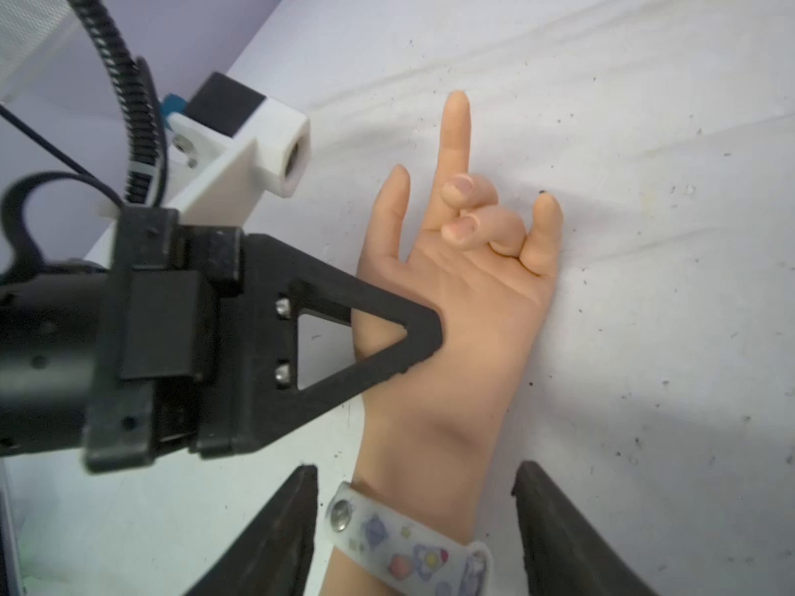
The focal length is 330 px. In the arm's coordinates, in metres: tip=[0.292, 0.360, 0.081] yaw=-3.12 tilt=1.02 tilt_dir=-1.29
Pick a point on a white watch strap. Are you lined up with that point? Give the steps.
White watch strap: at (407, 549)
Going straight down, the gripper lands at: (441, 484)
Gap right in the image ≈ -0.009 m
Gap up in the image ≈ -0.017 m
Image right, in the arm's axes = (cos(yaw), sin(yaw)) = (cos(-3.12), sin(-3.12)) = (-1.000, -0.022)
Image up, in the arm's axes = (-sin(yaw), cos(yaw)) = (0.022, -1.000)
Move = gap right × image right + gap up × image up = -0.009 × (-1.000, -0.022) + (-0.017) × (0.022, -1.000) = (0.009, 0.017) m
Goal = tip + move = (0.292, 0.360) + (0.009, 0.017) = (0.301, 0.377) m
Length of the move = √(0.009² + 0.017²) = 0.019 m
Lined up (within 0.02 m)? 0.019 < 0.02, so yes
